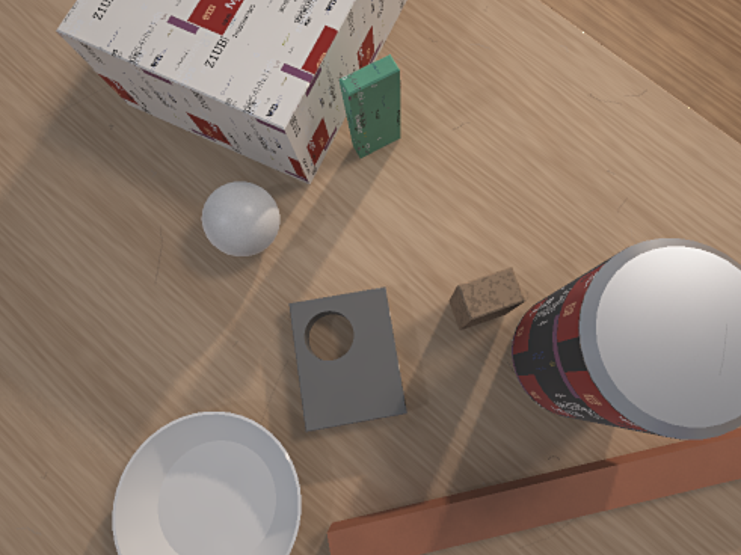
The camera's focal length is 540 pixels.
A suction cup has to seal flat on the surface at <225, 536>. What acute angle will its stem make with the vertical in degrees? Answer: 0
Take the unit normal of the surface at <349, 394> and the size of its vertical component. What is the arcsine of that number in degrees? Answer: 90
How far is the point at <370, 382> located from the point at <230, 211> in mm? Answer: 111
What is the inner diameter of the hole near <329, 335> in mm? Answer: 26
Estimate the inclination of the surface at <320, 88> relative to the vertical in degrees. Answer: 0
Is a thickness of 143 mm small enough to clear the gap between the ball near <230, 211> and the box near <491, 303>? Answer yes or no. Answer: no
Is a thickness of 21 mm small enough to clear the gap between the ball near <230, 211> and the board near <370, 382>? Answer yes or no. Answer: yes
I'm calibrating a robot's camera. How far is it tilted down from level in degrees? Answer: 78
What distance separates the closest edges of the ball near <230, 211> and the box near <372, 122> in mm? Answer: 55
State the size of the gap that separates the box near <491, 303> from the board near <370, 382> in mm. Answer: 33
